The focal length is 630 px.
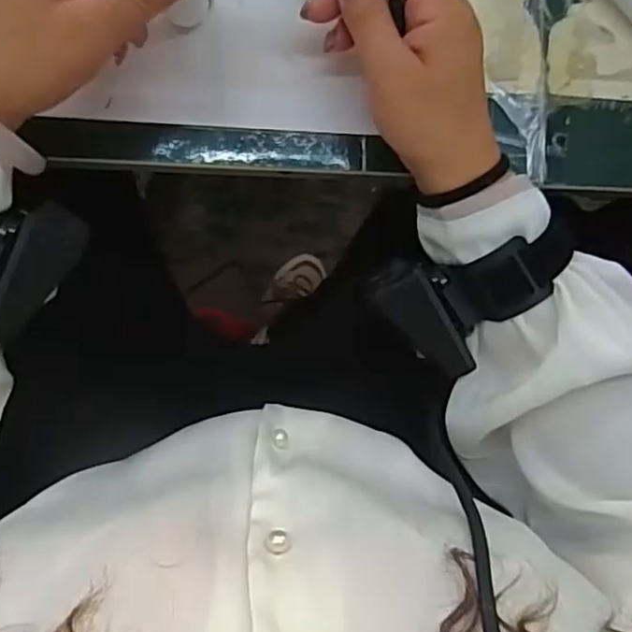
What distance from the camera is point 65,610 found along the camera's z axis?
0.663 ft

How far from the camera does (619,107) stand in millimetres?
370

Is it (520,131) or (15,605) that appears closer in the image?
(15,605)

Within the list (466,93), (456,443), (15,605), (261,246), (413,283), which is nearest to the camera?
(15,605)

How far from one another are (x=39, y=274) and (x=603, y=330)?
0.268m

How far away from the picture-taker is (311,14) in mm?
311

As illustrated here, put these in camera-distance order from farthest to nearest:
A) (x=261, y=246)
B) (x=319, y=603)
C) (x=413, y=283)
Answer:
(x=261, y=246) → (x=413, y=283) → (x=319, y=603)

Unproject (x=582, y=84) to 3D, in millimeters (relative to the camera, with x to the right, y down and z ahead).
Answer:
(155, -136, 365)

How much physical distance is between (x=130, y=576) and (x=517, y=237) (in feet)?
0.737

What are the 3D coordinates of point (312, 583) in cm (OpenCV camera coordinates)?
(-0.2, 9.6, 23.9)

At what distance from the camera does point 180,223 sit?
108.1 cm

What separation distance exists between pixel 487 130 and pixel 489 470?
210 mm

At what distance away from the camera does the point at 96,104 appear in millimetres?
329

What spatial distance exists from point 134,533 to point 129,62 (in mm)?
242

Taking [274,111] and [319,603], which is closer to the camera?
[319,603]

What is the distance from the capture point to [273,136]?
346 mm

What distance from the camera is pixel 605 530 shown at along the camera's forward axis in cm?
33.7

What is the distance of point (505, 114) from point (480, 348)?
5.32 inches

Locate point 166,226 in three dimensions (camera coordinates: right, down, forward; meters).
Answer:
(-0.262, -0.160, 1.089)

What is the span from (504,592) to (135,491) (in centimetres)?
14.9

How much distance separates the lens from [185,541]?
24.5 centimetres

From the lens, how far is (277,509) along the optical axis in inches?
10.88
